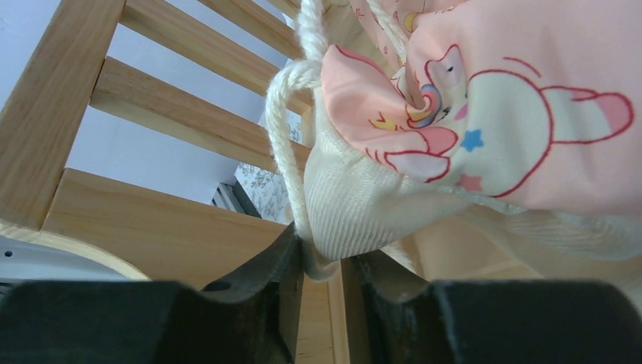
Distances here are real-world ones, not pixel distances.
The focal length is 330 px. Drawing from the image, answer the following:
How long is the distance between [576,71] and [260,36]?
0.943 ft

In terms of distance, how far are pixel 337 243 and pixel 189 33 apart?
201 millimetres

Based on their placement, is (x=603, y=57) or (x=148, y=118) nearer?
(x=603, y=57)

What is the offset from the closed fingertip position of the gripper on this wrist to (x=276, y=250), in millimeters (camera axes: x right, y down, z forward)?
(-14, 2, -46)

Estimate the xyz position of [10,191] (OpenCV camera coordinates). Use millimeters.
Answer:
(-119, 2, 123)

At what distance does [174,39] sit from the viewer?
0.729 feet

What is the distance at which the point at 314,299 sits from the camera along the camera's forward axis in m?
0.202

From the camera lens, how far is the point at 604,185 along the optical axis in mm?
67

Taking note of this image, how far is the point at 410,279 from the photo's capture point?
0.080m

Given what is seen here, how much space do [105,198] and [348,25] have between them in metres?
0.276

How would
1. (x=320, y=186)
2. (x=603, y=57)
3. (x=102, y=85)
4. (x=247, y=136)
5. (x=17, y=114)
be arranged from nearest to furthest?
(x=603, y=57)
(x=320, y=186)
(x=17, y=114)
(x=102, y=85)
(x=247, y=136)

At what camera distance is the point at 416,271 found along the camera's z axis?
7.79 inches

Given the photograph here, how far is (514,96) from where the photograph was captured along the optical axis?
0.071 meters

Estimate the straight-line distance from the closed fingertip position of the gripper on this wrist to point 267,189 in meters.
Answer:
0.438

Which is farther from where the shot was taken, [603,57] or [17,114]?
[17,114]

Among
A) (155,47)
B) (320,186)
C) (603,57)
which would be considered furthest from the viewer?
(155,47)

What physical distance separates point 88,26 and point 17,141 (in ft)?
0.269

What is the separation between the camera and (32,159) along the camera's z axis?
0.435ft

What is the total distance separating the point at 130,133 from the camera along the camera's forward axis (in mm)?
619

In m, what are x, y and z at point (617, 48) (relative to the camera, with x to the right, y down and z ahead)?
(0.058, -0.027, 0.064)

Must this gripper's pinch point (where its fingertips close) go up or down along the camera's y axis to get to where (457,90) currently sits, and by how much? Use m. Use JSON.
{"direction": "up", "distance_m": 0.042}

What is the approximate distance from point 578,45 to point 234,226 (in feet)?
0.539

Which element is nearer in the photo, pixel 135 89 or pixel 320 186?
pixel 320 186

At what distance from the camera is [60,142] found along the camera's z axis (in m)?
0.142

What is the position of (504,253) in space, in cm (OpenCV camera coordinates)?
(8.9, 3.3, 16.0)

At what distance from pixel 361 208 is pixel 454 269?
112 millimetres

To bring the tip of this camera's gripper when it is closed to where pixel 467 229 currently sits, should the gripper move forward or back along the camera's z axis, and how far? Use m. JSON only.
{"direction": "forward", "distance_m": 0.029}
